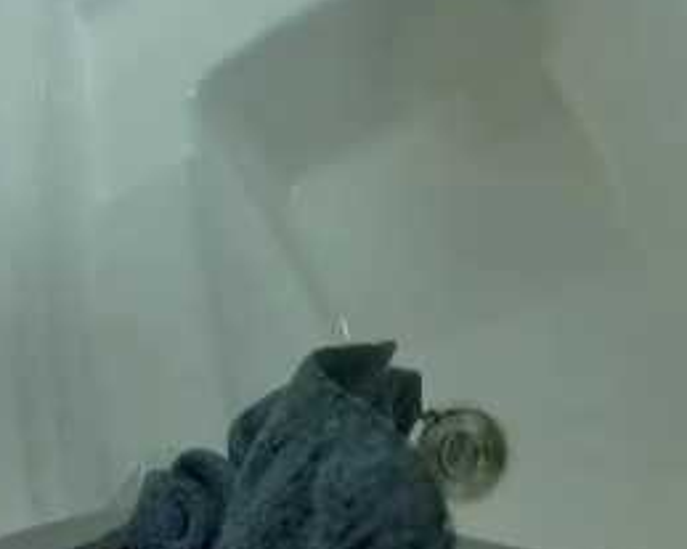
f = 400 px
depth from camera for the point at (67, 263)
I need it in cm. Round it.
22 centimeters.
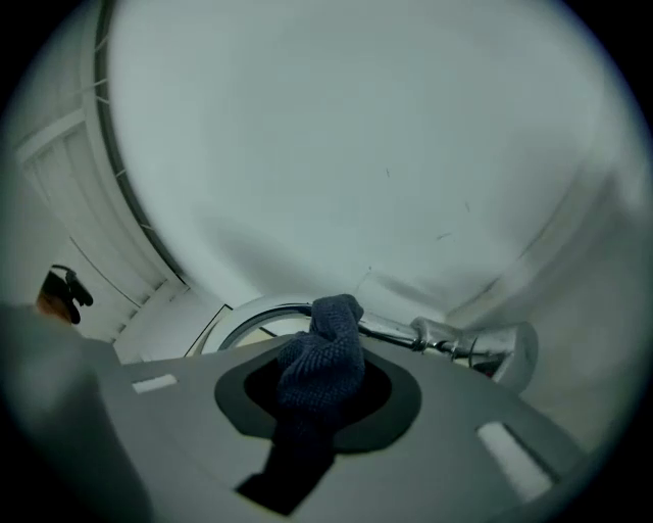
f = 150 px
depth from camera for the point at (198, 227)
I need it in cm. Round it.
33 centimeters.
